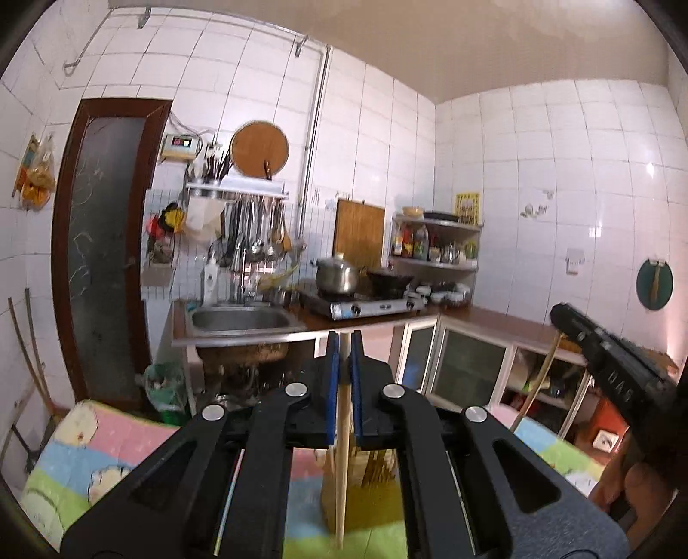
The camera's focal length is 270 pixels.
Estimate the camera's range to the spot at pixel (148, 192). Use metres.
The z-distance from the camera to the spot at pixel (148, 192) is 1.09 metres.
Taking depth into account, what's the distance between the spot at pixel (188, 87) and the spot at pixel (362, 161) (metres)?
Straight-line distance, the spot at pixel (188, 87) to the spot at pixel (362, 161): 1.34 metres.
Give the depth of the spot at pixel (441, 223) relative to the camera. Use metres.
The camera sees the spot at pixel (441, 223) at a depth of 1.90 metres.
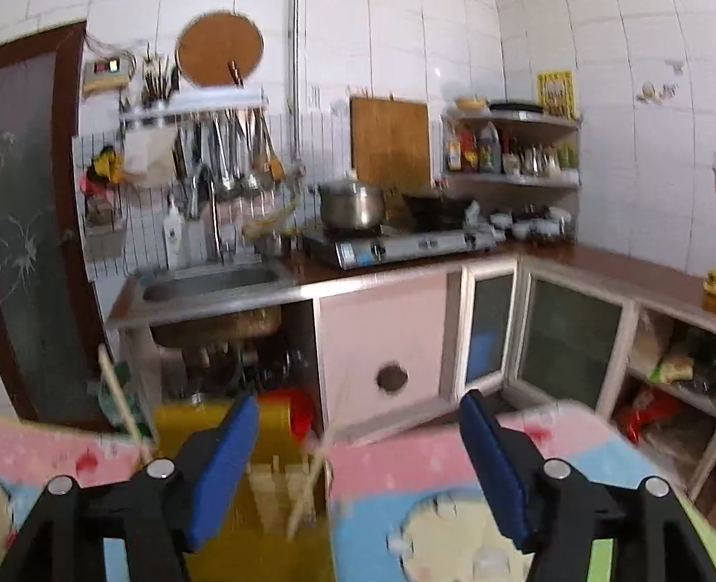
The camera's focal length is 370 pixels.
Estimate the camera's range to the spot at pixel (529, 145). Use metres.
The z-distance from the camera to the spot at pixel (529, 145) is 1.75 metres.
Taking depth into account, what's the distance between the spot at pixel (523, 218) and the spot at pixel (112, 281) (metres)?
Straight-line distance, the spot at pixel (523, 218) to the spot at pixel (112, 281): 2.07 metres.
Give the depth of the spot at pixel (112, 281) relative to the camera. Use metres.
The camera sees the spot at pixel (112, 281) at a depth of 1.30 metres.
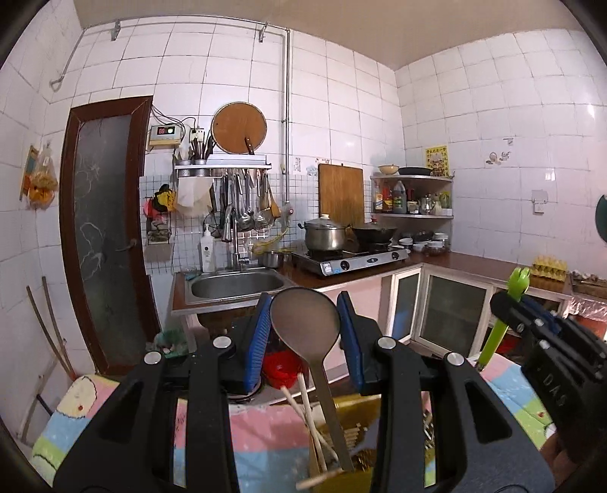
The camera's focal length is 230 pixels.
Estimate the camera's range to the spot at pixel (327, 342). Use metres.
The z-distance from the camera to the spot at pixel (327, 342) is 0.10 metres.
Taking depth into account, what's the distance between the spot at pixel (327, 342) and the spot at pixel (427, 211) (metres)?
Straight-line distance, the spot at pixel (327, 342) to the spot at pixel (427, 211): 1.93 metres.
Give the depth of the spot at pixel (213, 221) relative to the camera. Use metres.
The camera sees the spot at pixel (213, 221) at a depth of 1.33 metres.
